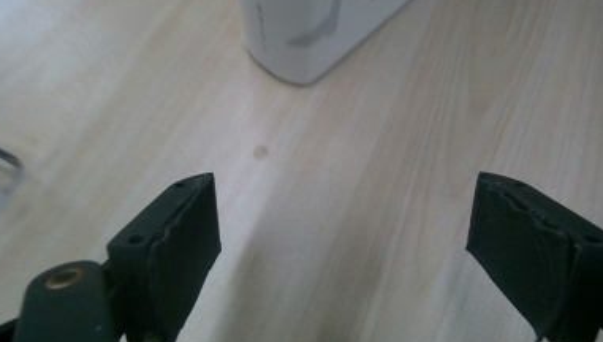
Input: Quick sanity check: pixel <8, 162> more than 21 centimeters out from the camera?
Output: nope
